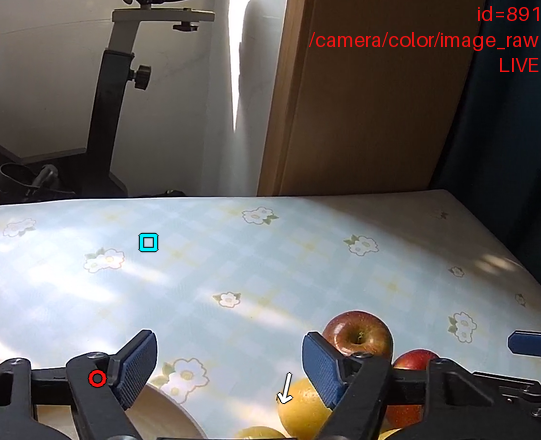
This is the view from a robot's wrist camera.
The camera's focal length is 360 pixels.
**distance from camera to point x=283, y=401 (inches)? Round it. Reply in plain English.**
9 inches.

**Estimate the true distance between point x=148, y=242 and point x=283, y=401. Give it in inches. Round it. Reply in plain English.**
They're about 9 inches apart.

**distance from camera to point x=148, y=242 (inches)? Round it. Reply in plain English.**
15 inches or so.

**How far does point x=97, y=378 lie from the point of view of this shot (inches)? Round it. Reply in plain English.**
Depth: 3 inches.

